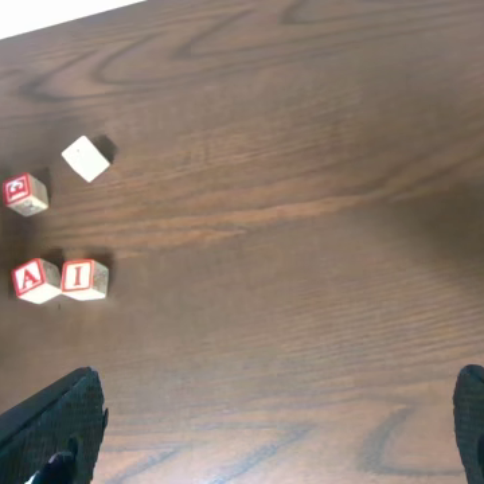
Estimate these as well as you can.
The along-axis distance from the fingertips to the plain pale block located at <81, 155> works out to 37 centimetres.
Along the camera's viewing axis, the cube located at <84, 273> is 40 centimetres out.
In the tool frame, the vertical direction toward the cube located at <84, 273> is down.
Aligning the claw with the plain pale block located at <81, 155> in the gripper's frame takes 20 centimetres left and 4 centimetres down.
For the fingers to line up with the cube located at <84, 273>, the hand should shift 18 centimetres left.
